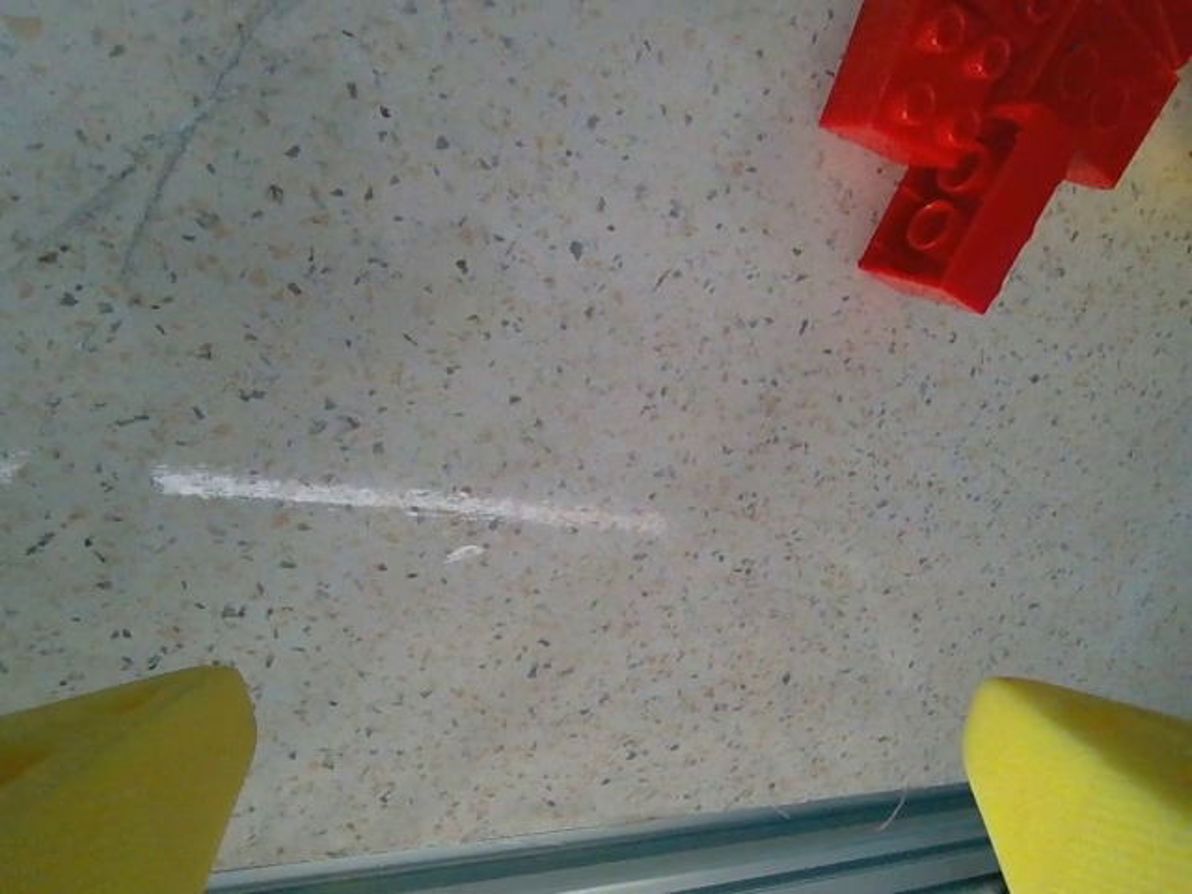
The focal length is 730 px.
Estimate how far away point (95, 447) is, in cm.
15.3
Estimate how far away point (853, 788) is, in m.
0.309
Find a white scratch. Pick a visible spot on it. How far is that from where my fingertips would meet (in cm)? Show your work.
Where the fingertips would meet: at (605, 712), depth ≈ 9.3 cm
White scratch: at (200, 483), depth ≈ 16.4 cm
Forward = object depth − fingertip depth = 16.4 − 9.3 = 7.1 cm
Right of the fingertips ≈ -9.1 cm
Down from the fingertips ≈ -2.6 cm
Straight-line distance = √(forward² + right² + down²) = √(7.1² + (-9.1)² + (-2.6)²) = 11.8 cm
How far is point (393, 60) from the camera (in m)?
0.146
